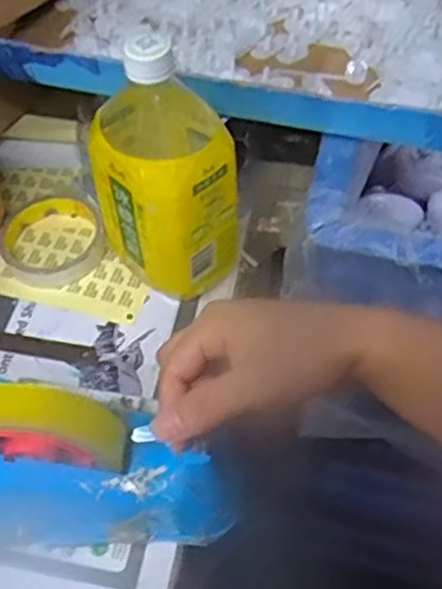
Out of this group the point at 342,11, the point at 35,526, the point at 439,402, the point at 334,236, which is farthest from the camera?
the point at 342,11

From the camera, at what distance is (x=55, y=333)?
53.3 centimetres

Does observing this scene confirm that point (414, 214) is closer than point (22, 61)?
No

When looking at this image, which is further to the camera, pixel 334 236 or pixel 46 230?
pixel 46 230

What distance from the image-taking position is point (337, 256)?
1.481ft

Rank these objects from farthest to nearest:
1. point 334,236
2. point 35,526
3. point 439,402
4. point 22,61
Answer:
point 22,61
point 334,236
point 35,526
point 439,402

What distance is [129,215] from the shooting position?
0.485 m

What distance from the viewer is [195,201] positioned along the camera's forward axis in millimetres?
452

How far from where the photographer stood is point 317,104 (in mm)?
485

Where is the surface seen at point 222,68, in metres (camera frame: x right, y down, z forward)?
(0.001, -0.175, 0.531)

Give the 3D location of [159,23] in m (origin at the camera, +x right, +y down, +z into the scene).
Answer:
(-0.051, -0.224, 0.565)

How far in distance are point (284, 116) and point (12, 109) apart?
28.5cm

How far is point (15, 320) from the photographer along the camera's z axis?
0.536m

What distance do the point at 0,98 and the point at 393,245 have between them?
15.57 inches

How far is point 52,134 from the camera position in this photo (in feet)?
2.146

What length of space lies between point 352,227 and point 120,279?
0.205 metres

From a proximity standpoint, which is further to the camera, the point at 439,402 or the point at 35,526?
the point at 35,526

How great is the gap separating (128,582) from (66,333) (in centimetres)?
20.0

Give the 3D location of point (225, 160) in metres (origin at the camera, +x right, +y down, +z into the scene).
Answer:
(0.003, -0.089, 0.453)

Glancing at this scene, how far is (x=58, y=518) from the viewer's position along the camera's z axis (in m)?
0.402

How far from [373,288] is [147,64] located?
20.7cm

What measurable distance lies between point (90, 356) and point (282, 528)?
207mm

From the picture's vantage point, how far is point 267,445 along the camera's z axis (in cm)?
54.2
